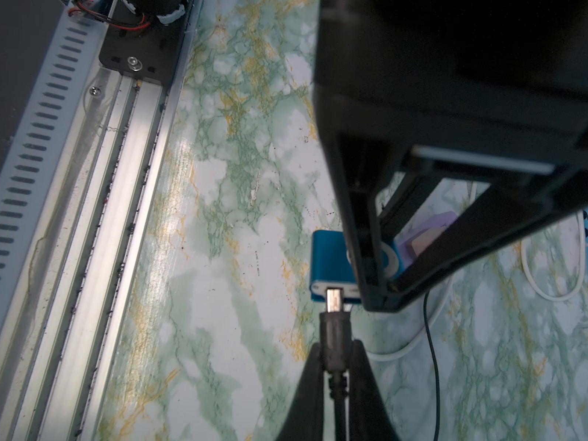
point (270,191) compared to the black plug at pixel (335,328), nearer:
the black plug at pixel (335,328)
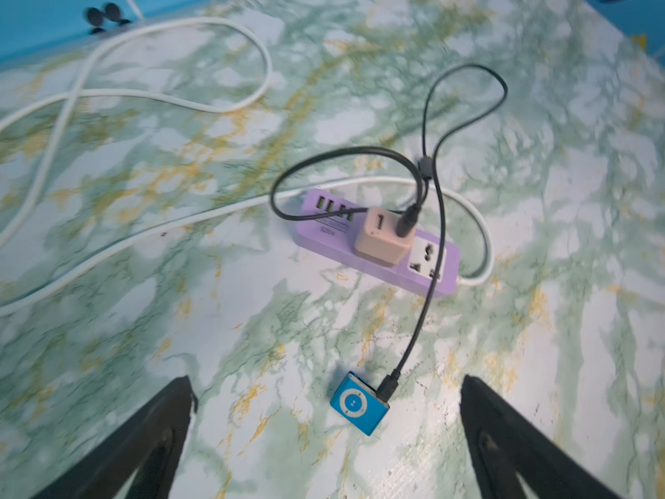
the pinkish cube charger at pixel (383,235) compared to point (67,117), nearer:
the pinkish cube charger at pixel (383,235)
